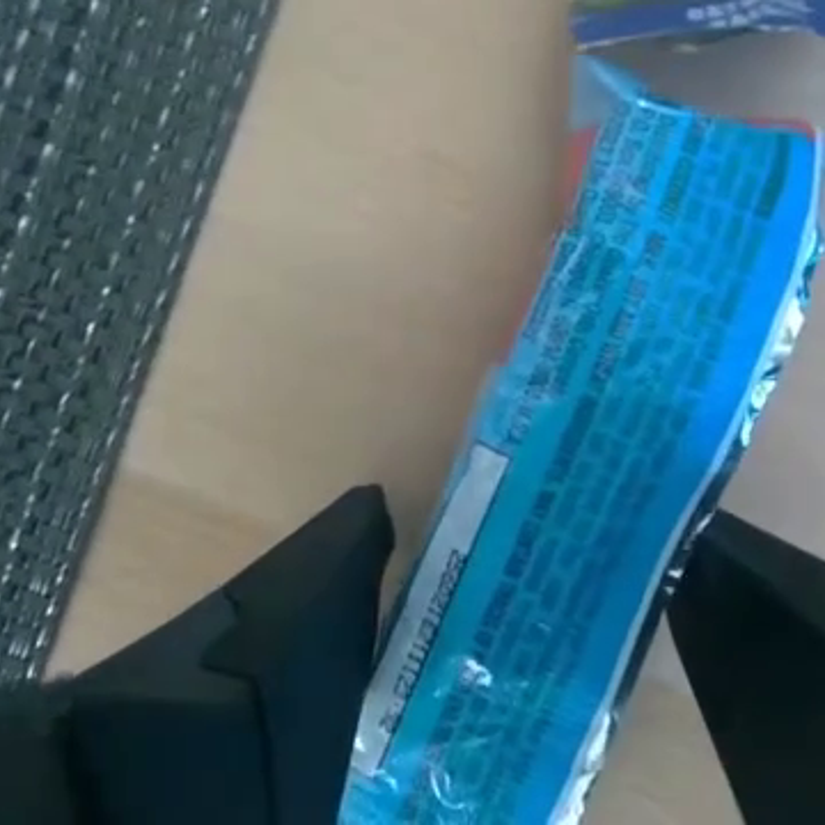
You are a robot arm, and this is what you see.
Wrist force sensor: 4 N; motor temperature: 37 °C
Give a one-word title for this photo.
Packet
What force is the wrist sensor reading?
The wrist force sensor reads 4 N.
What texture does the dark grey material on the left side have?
It has a coarse woven texture with lighter flecks running through it.
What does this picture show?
A shiny blue packet covered in small print sits between two black gripper fingers above a light wooden surface, with a dark woven mat to the left.
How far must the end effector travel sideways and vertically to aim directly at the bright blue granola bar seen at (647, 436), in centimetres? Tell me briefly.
Just 1.2 cm to the right and 2.4 cm up.
